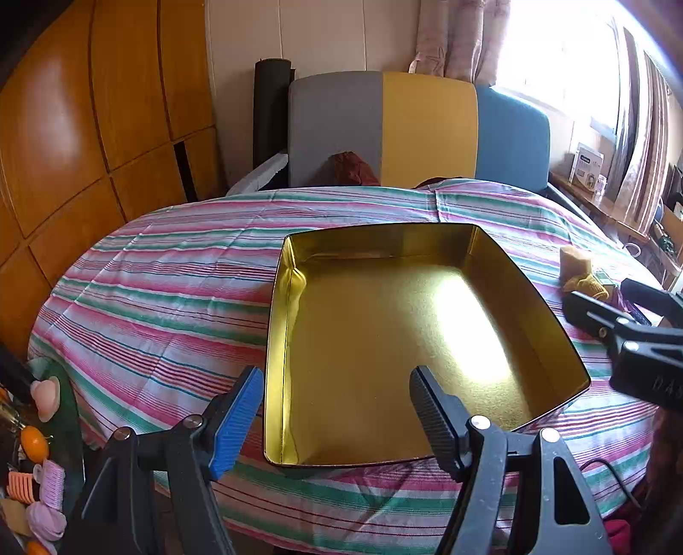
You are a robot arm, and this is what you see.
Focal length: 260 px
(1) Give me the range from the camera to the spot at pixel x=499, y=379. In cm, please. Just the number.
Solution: 21.8
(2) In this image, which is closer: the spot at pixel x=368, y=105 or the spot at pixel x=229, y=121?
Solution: spot at pixel x=368, y=105
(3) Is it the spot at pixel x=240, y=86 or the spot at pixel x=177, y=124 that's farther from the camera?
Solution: spot at pixel x=240, y=86
